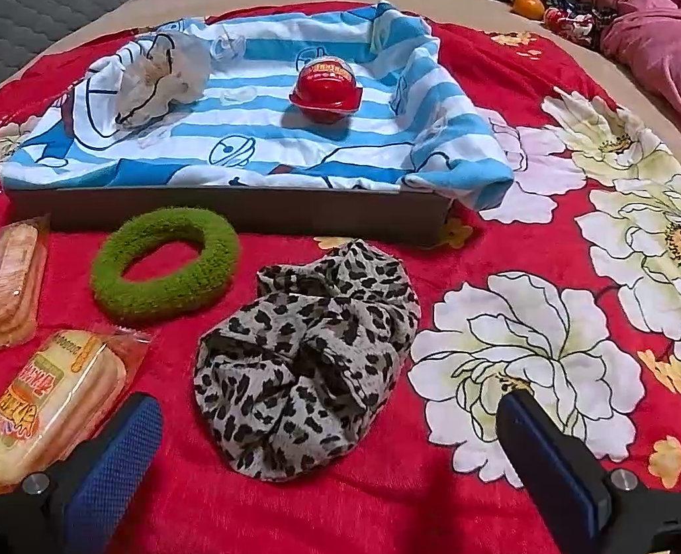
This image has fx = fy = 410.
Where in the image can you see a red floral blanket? <535, 358>
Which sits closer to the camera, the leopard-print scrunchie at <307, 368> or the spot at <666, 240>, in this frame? I'd say the leopard-print scrunchie at <307, 368>.
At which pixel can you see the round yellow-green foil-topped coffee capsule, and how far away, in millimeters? No round yellow-green foil-topped coffee capsule in view, so I can't say.
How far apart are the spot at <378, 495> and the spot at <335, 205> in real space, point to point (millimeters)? It comes to 139 millimetres.
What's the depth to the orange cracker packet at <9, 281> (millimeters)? 174 millimetres, roughly.
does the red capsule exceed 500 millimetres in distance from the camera nope
